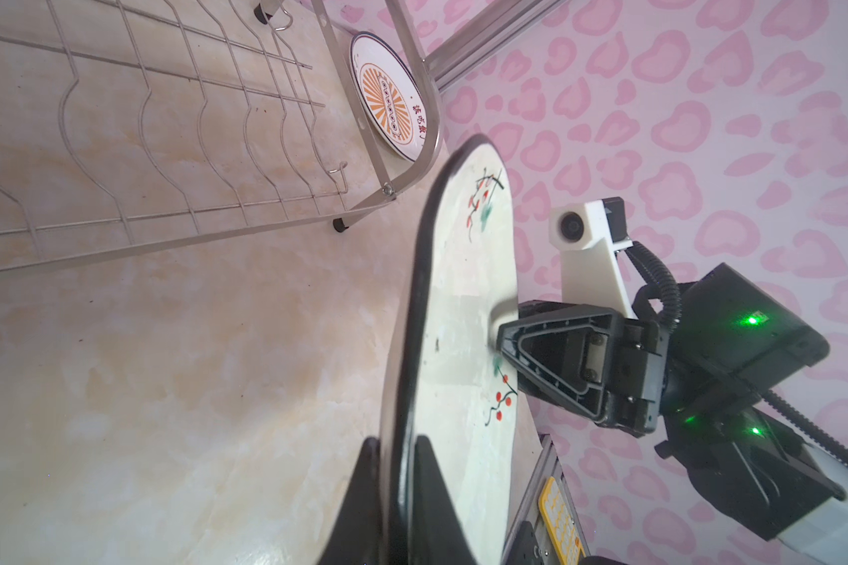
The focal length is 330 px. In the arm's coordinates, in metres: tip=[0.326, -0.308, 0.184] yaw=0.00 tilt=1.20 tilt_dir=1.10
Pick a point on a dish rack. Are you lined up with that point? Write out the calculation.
Dish rack: at (105, 77)
Going straight down, the gripper lands at: (157, 467)
Offset right in the picture ≈ -0.100 m
Offset up in the picture ≈ 0.217 m
Picture right, in the arm's axes = (cos(yaw), sin(yaw)) = (cos(0.00), sin(0.00)) = (1.000, 0.000)
Picture up, in the arm's axes = (-sin(yaw), cos(yaw)) = (0.000, 1.000)
Move = offset right × picture right + offset up × picture up = -0.100 × (1.000, 0.000) + 0.217 × (0.000, 1.000) = (-0.100, 0.217) m
New position = tip + move = (0.326, -0.308) + (-0.100, 0.217) = (0.226, -0.091) m
Distance to move = √((-0.100)² + 0.217²) = 0.239 m
Lined up (within 0.02 m)? 0.239 ≥ 0.02, so no
